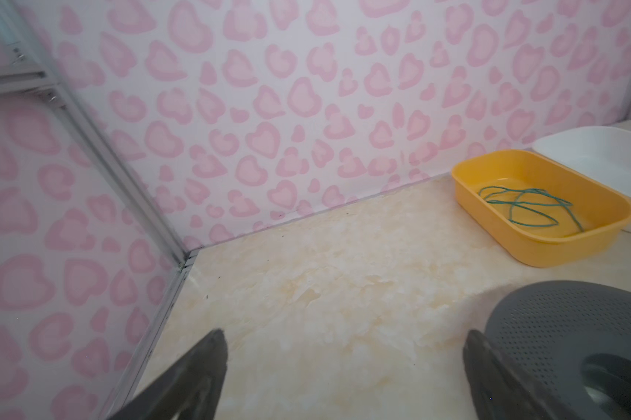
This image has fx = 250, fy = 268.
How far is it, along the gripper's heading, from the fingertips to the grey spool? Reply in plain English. Estimated 8.6 centimetres.
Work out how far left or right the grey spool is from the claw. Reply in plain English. From here, 23.1 centimetres right.
